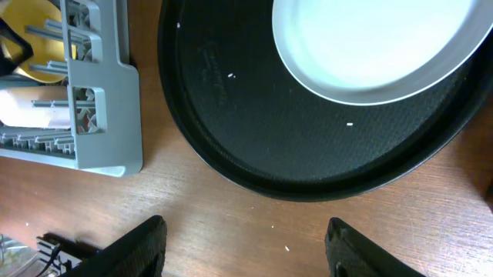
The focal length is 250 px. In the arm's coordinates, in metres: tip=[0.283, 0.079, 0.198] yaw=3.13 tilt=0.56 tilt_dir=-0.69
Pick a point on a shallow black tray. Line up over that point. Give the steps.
Shallow black tray: at (271, 135)
Going straight down, the gripper lands at: (325, 154)
Gap right in the picture ≈ -0.063 m
Gap up in the picture ≈ 0.019 m
Picture right, in the arm's axes = (cos(yaw), sin(yaw)) = (cos(3.13), sin(3.13)) = (-1.000, 0.012)
Picture up, in the arm's axes = (-sin(yaw), cos(yaw)) = (-0.012, -1.000)
Move = gap right × picture right + gap up × picture up = -0.063 × (-1.000, 0.012) + 0.019 × (-0.012, -1.000) = (0.063, -0.020) m
Goal = tip + move = (0.283, 0.079) + (0.063, -0.020) = (0.346, 0.059) m
Distance to move = √(0.063² + (-0.020)²) = 0.066 m
Lined up before the move (within 0.02 m)? 0.066 ≥ 0.02, so no
